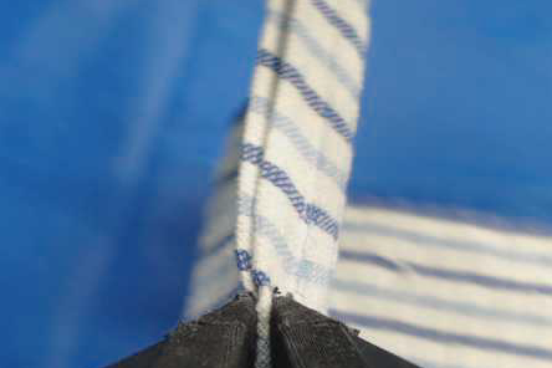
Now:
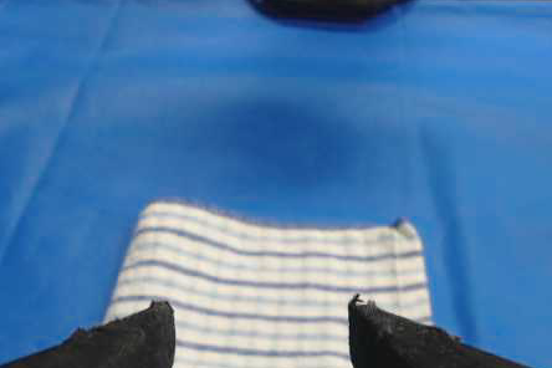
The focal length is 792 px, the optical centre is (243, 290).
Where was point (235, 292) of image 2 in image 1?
[475, 349]
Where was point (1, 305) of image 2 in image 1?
[116, 335]
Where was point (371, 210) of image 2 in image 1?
out of view
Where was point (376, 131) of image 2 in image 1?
out of view
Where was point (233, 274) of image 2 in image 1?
[471, 308]
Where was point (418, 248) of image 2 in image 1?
out of view
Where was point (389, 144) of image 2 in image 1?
out of view
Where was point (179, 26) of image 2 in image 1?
out of view
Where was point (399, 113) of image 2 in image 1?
out of view
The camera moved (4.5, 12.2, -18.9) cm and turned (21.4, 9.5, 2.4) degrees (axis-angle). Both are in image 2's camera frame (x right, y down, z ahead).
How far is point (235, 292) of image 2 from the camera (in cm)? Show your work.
Match in image 1: (475, 349)
Lens distortion: small
Without the rotation = (475, 349) rotated by (-21.4, -9.5, -2.4) degrees = (361, 655)
Parallax in y = 655 - 292 = 363 px
Pixels from centre = 655 - 290 = 365 px
Depth = (focal length · move down - pixels from centre · move ahead) / parallax = (792 · 12.2 - 365 · (-18.9)) / 363 = (9662.4 - (-6898.5)) / 363 = 16560.9 / 363 = 45.6 cm
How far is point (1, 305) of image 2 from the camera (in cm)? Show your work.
Match in image 1: (116, 335)
Lens distortion: small
Without the rotation = (116, 335) rotated by (-21.4, -9.5, -2.4) degrees = (-37, 673)
Parallax in y = 673 - 305 = 368 px
Pixels from centre = 673 - 290 = 383 px
Depth = (focal length · move down - pixels from centre · move ahead) / parallax = (792 · 12.2 - 383 · (-18.9)) / 368 = (9662.4 - (-7238.7)) / 368 = 16901.1 / 368 = 45.9 cm
